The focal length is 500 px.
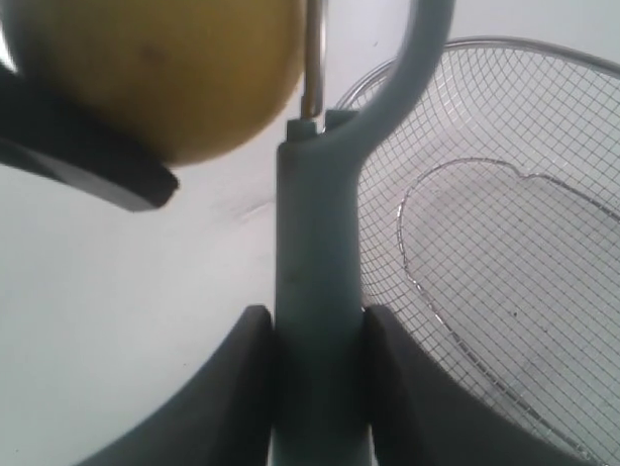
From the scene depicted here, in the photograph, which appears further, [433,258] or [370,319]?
[433,258]

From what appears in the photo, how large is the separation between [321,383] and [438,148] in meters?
0.272

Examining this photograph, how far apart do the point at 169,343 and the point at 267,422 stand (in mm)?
240

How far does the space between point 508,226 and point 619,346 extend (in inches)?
3.39

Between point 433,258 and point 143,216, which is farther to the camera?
point 143,216

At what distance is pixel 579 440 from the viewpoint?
0.254 metres

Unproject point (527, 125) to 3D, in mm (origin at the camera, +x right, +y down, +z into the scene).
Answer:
(143, -71, 327)

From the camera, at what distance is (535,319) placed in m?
0.283

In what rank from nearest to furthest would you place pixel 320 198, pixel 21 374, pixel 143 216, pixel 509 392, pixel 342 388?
pixel 342 388 < pixel 320 198 < pixel 509 392 < pixel 21 374 < pixel 143 216

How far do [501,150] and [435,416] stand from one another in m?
0.294

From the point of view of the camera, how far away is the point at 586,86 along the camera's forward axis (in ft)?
0.997

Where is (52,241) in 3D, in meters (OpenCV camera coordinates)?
(-0.172, 0.005, 0.335)

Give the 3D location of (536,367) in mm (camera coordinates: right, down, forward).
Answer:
(121, 71, 271)

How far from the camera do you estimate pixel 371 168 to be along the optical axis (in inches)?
12.84

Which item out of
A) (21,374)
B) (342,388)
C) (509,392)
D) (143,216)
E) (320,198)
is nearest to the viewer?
(342,388)

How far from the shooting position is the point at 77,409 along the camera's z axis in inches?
11.17

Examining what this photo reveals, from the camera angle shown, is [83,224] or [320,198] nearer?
[320,198]

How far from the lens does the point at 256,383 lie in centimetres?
8.6

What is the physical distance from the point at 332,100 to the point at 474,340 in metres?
0.195

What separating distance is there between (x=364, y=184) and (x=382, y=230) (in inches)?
1.33

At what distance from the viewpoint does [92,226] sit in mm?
338

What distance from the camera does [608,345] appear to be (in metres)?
0.273

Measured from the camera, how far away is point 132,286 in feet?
1.035
